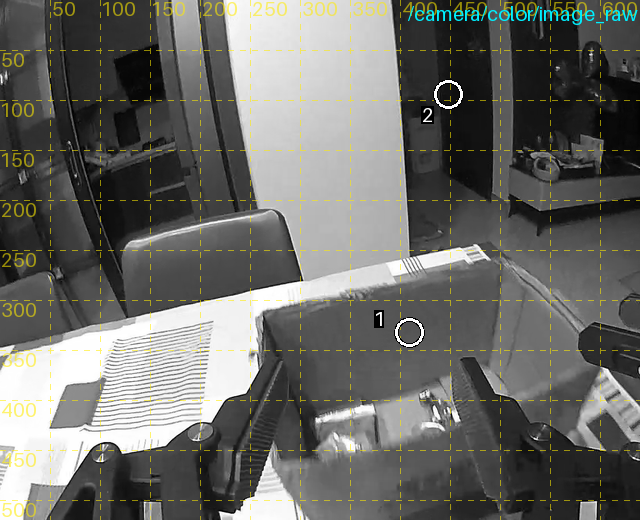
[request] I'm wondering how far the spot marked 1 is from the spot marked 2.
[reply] approx 3.26m
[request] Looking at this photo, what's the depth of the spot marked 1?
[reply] I'd estimate 0.32m.
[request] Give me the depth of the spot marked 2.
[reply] About 2.91m.
